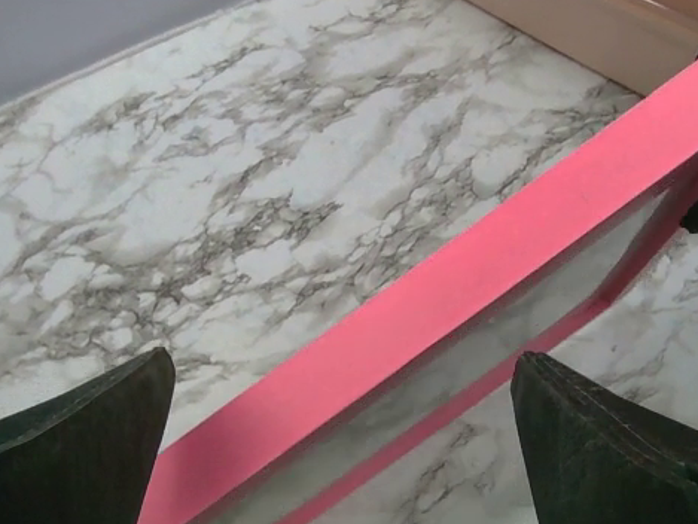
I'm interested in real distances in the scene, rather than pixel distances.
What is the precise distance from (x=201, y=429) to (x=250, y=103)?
0.594m

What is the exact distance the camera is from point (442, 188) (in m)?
0.619

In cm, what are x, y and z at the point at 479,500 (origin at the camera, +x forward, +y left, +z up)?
(47.7, -11.1, -20.2)

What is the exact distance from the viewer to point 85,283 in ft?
1.964

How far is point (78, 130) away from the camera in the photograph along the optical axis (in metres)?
0.691

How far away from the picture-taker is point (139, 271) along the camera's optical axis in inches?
23.64

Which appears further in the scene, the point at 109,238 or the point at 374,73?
the point at 374,73

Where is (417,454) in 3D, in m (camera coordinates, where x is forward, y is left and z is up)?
(0.499, -0.060, -0.169)

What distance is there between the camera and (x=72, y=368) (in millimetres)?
558

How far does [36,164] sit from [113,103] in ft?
0.369

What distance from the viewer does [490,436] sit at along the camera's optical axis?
0.500m

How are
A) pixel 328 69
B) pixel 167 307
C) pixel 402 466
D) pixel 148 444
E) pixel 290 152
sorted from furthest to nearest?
pixel 328 69
pixel 290 152
pixel 167 307
pixel 402 466
pixel 148 444

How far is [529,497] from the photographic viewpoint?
1.560 ft

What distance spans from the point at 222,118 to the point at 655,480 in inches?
26.19

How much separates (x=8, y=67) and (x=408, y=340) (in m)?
0.725

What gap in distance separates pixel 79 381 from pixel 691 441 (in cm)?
56.5

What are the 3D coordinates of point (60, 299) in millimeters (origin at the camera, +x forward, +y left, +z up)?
(592, 290, -39)

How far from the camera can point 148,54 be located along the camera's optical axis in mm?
738

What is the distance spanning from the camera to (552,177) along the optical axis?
148 mm

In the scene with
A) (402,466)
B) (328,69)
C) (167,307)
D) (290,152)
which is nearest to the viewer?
(402,466)

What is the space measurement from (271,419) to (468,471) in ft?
1.285

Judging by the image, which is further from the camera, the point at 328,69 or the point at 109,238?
the point at 328,69
